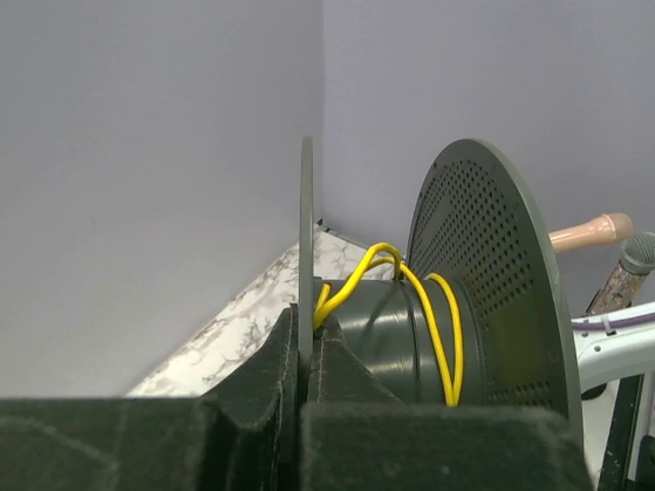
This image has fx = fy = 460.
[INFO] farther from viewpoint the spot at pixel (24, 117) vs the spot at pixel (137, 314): the spot at pixel (137, 314)
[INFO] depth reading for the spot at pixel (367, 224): 43.5 inches
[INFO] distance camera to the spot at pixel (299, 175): 39.5 inches
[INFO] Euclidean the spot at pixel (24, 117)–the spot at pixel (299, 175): 22.7 inches
